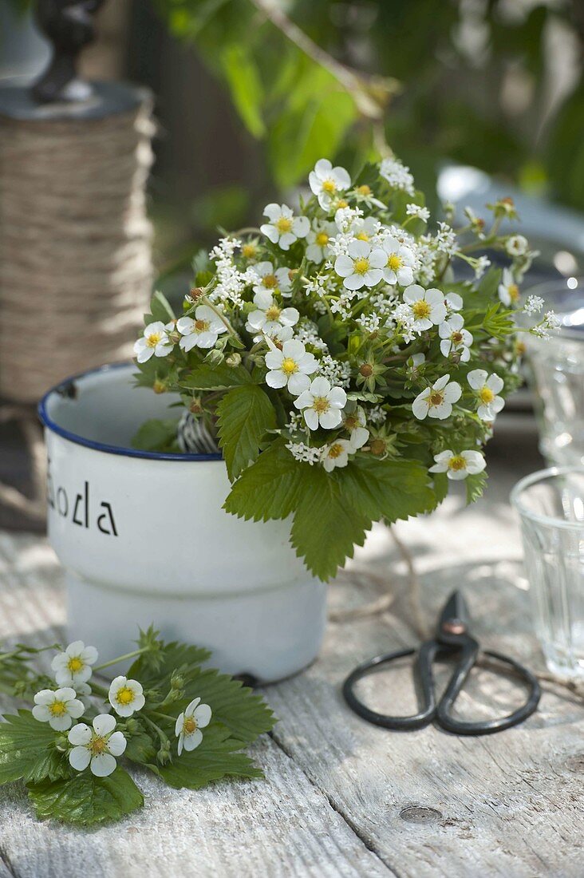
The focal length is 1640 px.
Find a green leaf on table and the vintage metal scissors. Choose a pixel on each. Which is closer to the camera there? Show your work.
Green leaf on table: at (86, 798), depth ≈ 59.2 cm
Vintage metal scissors: at (424, 663), depth ≈ 68.7 cm
Compare the depths: 59.2 < 68.7
Closer to the camera: green leaf on table
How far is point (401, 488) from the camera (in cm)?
61.1
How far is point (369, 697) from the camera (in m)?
0.677
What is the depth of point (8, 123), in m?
0.832
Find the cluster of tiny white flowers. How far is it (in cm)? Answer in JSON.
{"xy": [229, 274], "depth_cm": 60.9}
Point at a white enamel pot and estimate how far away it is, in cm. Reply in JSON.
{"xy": [166, 540], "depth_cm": 63.9}
